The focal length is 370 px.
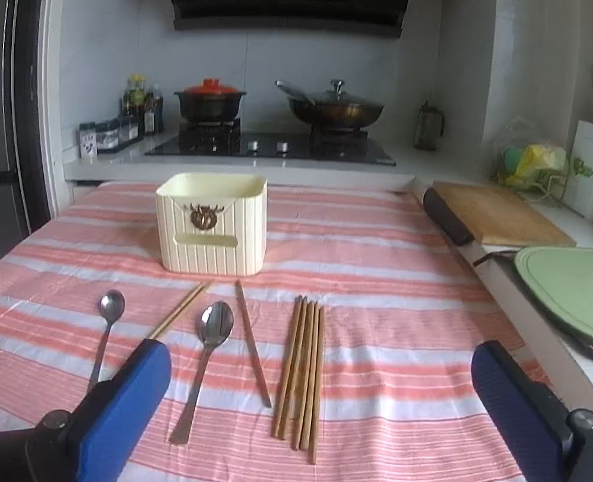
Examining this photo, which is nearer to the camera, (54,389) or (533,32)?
(54,389)

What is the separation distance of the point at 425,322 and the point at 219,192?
0.395 m

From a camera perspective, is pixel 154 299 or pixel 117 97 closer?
pixel 154 299

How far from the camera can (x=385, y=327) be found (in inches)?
17.74

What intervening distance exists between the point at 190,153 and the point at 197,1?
0.626 metres

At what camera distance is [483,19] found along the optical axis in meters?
0.874

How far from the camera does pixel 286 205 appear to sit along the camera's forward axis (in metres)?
0.831

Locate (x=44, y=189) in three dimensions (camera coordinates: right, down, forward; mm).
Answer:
(-759, -149, 895)

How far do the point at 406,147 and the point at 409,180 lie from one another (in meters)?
0.469

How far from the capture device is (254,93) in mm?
1389

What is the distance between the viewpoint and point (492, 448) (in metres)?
0.268

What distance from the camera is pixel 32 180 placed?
2.893ft

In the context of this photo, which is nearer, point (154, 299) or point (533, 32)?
point (154, 299)

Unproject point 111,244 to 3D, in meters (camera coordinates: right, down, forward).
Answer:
(-0.340, 0.009, 0.610)

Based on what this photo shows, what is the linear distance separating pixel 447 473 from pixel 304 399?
158 mm

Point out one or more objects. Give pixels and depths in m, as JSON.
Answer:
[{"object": "pink-and-white striped tablecloth", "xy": [385, 475], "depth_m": 0.255}, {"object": "larger spoon", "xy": [203, 363], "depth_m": 0.379}, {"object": "wooden board", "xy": [501, 213], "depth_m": 0.640}, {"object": "small spoon", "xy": [107, 327], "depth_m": 0.415}, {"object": "cream utensil holder", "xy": [211, 222], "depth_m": 0.511}, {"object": "single dark chopstick", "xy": [253, 346], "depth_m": 0.409}]

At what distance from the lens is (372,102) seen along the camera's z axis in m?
1.086

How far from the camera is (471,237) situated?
0.576m
